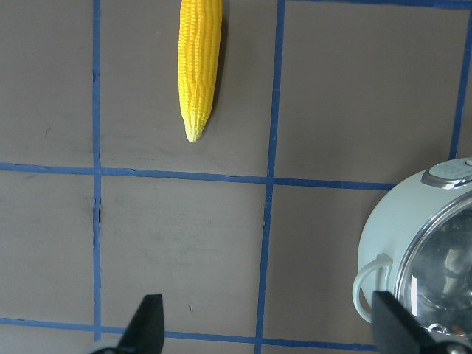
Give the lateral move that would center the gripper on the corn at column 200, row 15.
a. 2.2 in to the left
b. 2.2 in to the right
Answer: a
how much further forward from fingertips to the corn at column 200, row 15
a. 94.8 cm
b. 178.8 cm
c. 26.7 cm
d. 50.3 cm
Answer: c
